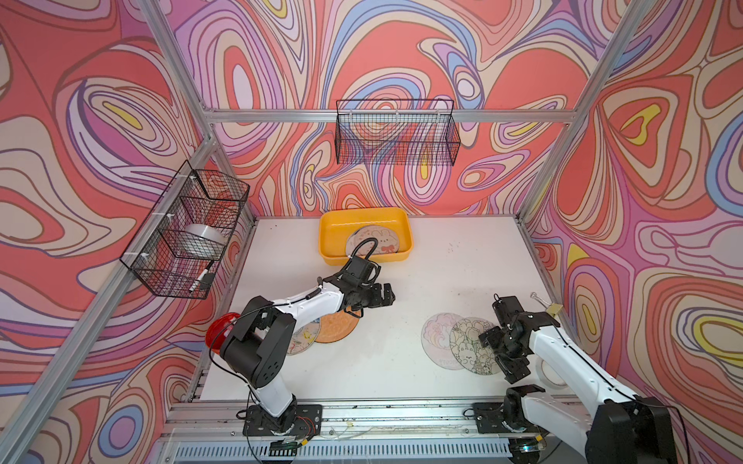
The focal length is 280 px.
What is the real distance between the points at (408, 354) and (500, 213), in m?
0.78
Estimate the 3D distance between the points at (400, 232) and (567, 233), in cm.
58.8
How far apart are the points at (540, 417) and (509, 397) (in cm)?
8.9
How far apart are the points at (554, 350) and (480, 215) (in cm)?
82.1
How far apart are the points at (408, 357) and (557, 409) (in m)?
0.40
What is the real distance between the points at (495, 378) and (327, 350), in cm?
50.6
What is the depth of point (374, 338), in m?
0.90
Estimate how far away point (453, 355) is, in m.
0.86
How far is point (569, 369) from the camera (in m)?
0.50
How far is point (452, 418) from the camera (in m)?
0.76
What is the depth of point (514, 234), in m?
1.18
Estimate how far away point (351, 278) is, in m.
0.73
